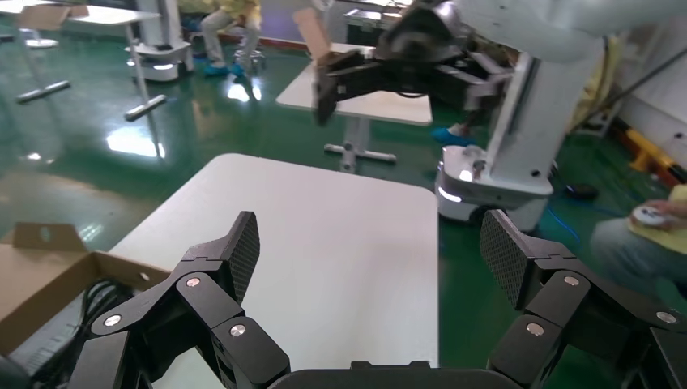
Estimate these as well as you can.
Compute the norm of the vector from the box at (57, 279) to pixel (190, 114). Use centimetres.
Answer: About 286.3 centimetres.
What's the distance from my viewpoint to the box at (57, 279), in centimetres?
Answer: About 51.3 centimetres.
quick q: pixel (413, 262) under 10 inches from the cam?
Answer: No.
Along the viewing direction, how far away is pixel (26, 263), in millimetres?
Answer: About 541 millimetres.
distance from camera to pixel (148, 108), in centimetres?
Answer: About 305.5 centimetres.
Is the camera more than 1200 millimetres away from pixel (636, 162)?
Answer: Yes.
